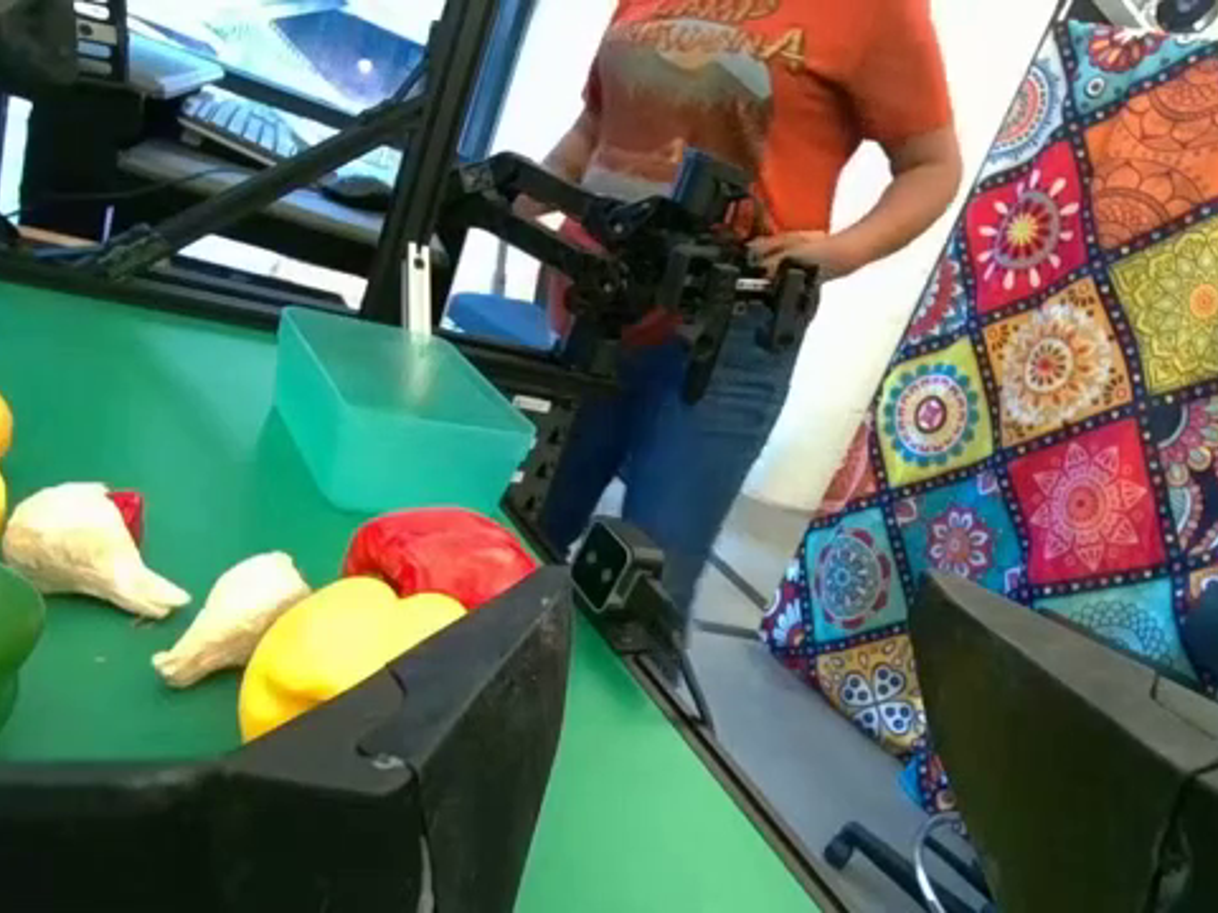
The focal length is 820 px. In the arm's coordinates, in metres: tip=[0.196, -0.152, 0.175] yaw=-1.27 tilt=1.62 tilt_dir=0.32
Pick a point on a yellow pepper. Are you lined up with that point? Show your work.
Yellow pepper: pixel (348, 630)
Where the gripper would land if it went straight down: below the image
Offset right in the image ≈ -0.081 m
Offset up in the image ≈ 0.161 m
Image right, in the arm's axes = (cos(yaw), sin(yaw)) = (cos(-1.27), sin(-1.27)) = (0.296, -0.955)
Image up, in the arm's axes = (-sin(yaw), cos(yaw)) = (0.955, 0.296)
Move = offset right × image right + offset up × image up = -0.081 × (0.296, -0.955) + 0.161 × (0.955, 0.296) = (0.130, 0.125) m
Goal = tip + move = (0.196, -0.152) + (0.130, 0.125) = (0.326, -0.027) m
Distance to move = √(0.130² + 0.125²) = 0.180 m
Lined up (within 0.02 m)? 0.180 ≥ 0.02, so no
